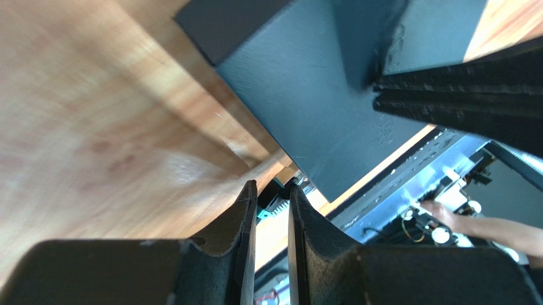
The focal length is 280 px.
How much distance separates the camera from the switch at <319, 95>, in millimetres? ~93 mm
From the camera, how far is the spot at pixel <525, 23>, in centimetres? ~23.2 cm
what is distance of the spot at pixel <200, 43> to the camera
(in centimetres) ~6.6 cm
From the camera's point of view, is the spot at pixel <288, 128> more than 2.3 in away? yep
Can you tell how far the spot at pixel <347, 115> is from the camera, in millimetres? ~110 mm
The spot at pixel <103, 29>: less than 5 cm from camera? nope
